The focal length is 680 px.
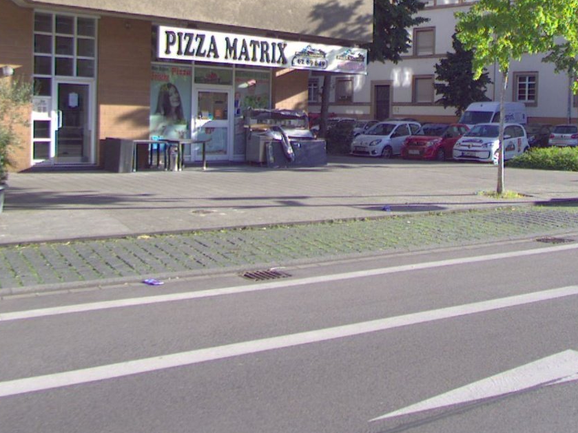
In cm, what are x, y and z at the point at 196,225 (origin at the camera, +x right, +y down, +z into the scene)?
(-132, 11, 999)

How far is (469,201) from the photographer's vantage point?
42.6 feet

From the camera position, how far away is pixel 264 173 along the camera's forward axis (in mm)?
16759

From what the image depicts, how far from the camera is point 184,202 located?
39.5 ft

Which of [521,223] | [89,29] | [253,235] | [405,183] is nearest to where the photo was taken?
[253,235]

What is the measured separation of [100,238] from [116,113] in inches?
356

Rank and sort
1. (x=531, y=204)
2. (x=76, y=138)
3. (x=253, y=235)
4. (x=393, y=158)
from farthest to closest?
(x=393, y=158)
(x=76, y=138)
(x=531, y=204)
(x=253, y=235)

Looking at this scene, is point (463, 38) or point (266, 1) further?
point (266, 1)

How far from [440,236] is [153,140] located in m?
9.45

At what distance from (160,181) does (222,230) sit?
5264 millimetres

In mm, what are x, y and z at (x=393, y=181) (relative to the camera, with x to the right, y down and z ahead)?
(2428, -794, 15858)

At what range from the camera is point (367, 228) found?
10.4m

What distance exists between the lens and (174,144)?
701 inches

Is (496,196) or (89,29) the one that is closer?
(496,196)

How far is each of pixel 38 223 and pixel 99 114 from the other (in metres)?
8.16

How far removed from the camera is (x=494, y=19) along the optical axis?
44.0 feet

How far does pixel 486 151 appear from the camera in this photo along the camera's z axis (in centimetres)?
2294

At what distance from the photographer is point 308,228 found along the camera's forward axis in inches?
408

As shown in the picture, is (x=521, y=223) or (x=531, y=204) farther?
(x=531, y=204)

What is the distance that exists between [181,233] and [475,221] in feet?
15.7

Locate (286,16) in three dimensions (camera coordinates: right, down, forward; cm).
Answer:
(-7, -538, 1873)

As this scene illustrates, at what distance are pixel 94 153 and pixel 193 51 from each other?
3572 millimetres

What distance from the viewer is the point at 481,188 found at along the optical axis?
14.8 metres
